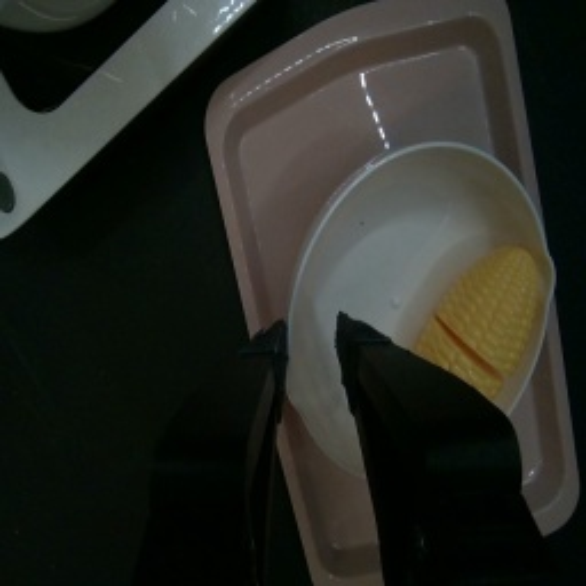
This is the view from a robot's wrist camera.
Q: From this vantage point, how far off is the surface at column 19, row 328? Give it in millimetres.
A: 181
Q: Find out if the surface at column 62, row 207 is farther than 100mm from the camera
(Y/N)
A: Y
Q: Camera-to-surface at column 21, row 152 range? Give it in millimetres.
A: 145
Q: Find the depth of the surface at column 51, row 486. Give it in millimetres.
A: 188
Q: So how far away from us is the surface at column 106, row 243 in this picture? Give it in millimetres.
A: 178
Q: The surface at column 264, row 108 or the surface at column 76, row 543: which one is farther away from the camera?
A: surface at column 76, row 543
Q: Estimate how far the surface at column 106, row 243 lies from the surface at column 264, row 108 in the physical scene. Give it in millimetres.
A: 93
